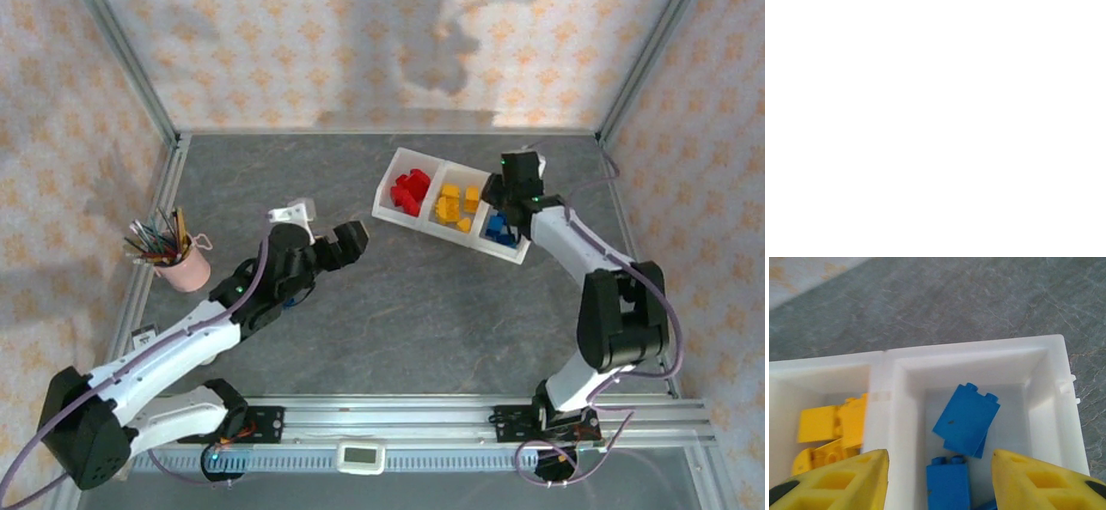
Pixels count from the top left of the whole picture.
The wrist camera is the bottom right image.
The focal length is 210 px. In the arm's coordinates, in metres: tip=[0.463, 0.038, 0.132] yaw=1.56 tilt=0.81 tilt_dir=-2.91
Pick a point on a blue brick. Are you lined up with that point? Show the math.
Blue brick: pixel (949, 484)
Going straight down, the gripper lands at: (964, 455)
Offset right in the image ≈ -0.011 m
Offset up in the image ≈ -0.020 m
Image right, in the arm's axes = (cos(yaw), sin(yaw)) = (cos(1.56), sin(1.56)) = (0.011, 1.000)
Image up, in the arm's axes = (-sin(yaw), cos(yaw)) = (-1.000, 0.011)
Move = offset right × image right + offset up × image up = -0.011 × (0.011, 1.000) + (-0.020) × (-1.000, 0.011) = (0.020, -0.011) m
New position = tip + move = (0.463, 0.038) + (0.020, -0.011) = (0.483, 0.027) m
Distance to move = √(0.020² + (-0.011)²) = 0.023 m
Lined up (within 0.02 m)? 0.023 ≥ 0.02, so no
